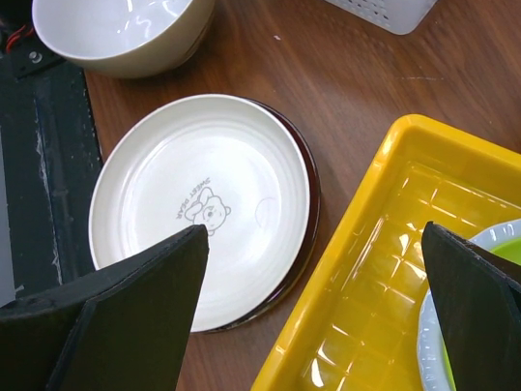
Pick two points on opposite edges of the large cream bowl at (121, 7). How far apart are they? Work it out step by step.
Real size ~ 17.3 cm
Edges: (32, 13), (211, 13)
Size in the image = 211 - 32 = 179 px
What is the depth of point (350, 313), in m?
0.311
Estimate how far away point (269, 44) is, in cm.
41.3
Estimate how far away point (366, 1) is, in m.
0.349
